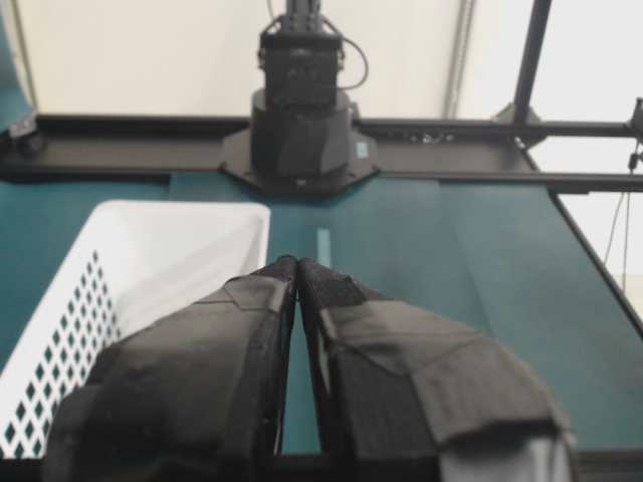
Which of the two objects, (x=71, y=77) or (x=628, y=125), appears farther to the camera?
(x=71, y=77)

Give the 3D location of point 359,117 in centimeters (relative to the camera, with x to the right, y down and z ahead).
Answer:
(6.6, -16.0, 86.2)

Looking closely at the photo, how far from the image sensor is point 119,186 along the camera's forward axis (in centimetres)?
75.0

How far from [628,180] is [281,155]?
40.7 cm

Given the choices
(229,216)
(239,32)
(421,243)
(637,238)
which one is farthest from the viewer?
(637,238)

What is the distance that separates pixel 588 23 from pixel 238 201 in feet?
2.924

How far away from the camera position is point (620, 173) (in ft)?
2.501

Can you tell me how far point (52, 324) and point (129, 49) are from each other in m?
1.000

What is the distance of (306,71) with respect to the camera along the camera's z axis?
0.692 meters

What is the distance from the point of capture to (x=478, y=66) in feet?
4.223

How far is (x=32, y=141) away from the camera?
0.812m

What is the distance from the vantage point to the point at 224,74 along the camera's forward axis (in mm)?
1294

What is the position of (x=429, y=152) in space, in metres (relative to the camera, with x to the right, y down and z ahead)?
(0.153, -0.109, 0.819)

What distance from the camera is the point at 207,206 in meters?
0.483

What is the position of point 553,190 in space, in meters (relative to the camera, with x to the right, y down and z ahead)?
(0.286, -0.055, 0.750)

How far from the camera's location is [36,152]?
2.655 feet

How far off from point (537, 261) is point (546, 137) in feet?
0.935

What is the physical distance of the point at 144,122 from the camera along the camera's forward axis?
86.0 cm

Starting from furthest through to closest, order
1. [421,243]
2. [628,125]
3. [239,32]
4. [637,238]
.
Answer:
[637,238] → [239,32] → [628,125] → [421,243]

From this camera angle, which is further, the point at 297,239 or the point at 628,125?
the point at 628,125

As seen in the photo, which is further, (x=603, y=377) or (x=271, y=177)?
(x=271, y=177)

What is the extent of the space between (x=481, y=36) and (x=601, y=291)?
0.801m

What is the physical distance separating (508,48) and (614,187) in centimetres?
60.7
